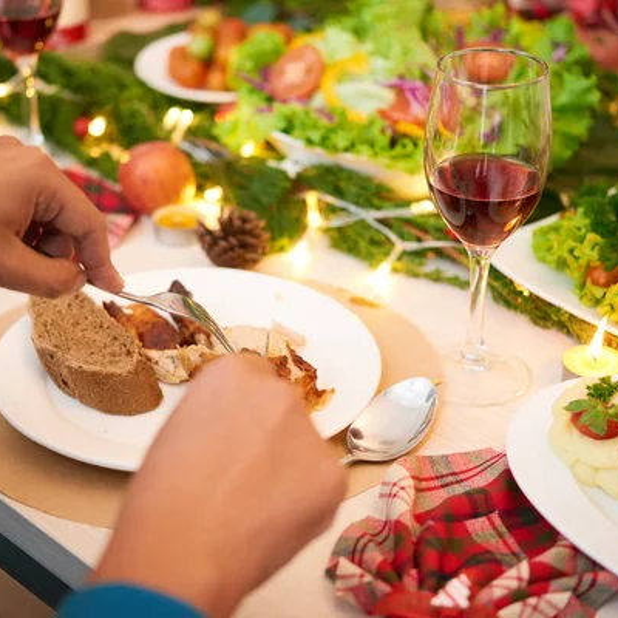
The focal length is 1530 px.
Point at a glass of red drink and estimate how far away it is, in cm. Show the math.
Location: (485, 187)
Edge pixels: (479, 404), (492, 48)
Apparent span = √((492 − 479)² + (404 − 48)²) = 356 px
Physical span ≈ 21.9 cm
Depth = focal length × physical span ÷ apparent span = 1530 × 21.9 ÷ 356 = 94.1 cm
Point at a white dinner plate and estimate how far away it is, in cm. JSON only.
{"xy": [227, 306], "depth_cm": 106.6}
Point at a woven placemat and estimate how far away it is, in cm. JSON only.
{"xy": [96, 482], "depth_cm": 92.0}
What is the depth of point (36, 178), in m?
0.884
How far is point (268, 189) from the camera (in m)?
1.230
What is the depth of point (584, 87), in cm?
125.9
